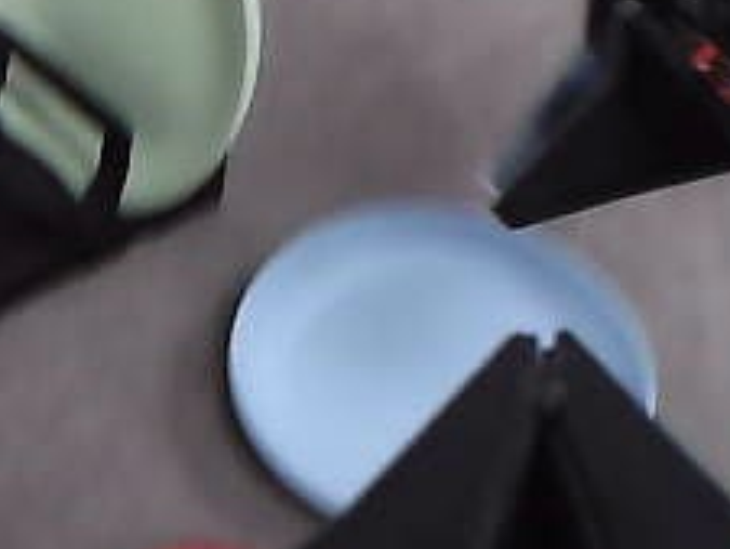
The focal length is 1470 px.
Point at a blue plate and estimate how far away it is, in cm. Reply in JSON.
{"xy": [403, 355], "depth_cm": 69.9}
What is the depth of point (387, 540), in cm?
9.2
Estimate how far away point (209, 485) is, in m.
0.631
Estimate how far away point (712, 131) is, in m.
0.480
